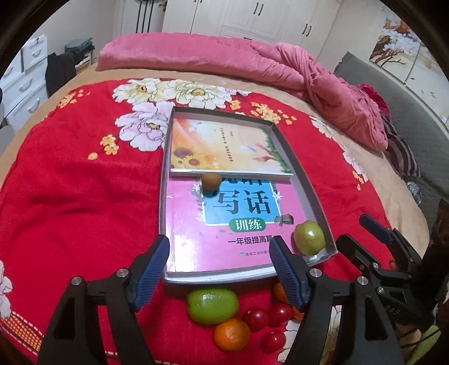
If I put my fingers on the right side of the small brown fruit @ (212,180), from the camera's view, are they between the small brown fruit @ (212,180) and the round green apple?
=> Yes.
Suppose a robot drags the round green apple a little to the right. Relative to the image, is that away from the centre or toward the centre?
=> Away from the centre.
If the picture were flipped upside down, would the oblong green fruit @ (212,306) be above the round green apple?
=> Yes.
